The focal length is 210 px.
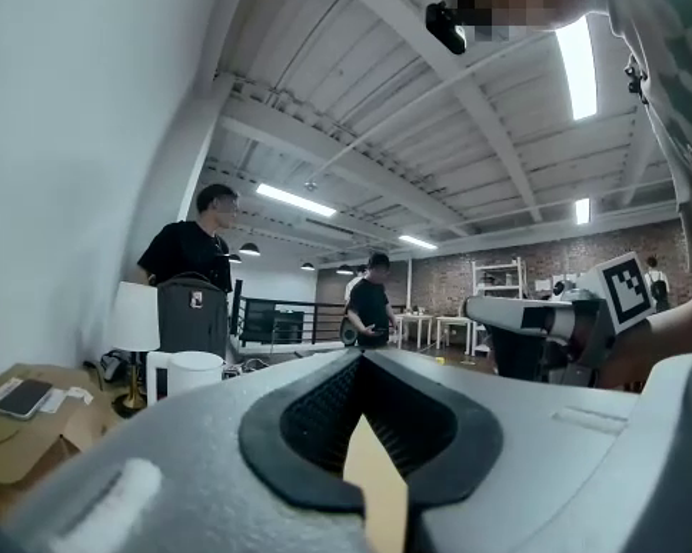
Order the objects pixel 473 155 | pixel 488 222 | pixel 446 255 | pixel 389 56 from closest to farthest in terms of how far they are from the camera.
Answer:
pixel 389 56 < pixel 473 155 < pixel 488 222 < pixel 446 255

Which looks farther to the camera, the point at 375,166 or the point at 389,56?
the point at 375,166

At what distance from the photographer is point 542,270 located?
3502 mm

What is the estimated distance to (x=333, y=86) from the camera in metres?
1.520

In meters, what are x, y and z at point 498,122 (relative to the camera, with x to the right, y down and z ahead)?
(1.414, -1.400, 1.420)

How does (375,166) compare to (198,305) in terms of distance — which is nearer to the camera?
(198,305)

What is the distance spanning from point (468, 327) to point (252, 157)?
521.4 centimetres

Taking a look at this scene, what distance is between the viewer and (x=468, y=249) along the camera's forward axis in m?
4.666

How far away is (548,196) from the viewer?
2640mm

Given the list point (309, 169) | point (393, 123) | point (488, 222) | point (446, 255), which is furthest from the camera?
point (446, 255)

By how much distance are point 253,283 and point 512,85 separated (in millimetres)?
5912

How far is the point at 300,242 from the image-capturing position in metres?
5.335

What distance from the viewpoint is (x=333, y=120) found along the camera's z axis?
77.44 inches

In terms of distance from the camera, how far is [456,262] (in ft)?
15.900

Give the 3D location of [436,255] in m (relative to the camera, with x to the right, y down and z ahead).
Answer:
(2.312, -0.518, 5.200)

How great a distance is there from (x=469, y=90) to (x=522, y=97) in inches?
27.45

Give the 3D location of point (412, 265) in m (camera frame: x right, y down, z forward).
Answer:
(1.768, -0.287, 5.573)

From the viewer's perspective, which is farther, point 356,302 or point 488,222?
point 488,222

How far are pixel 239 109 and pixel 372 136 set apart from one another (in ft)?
4.816

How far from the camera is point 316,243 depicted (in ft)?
17.054

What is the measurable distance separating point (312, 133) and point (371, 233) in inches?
121.62

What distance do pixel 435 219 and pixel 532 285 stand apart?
258.9 cm

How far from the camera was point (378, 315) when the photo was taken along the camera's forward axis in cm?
201.4
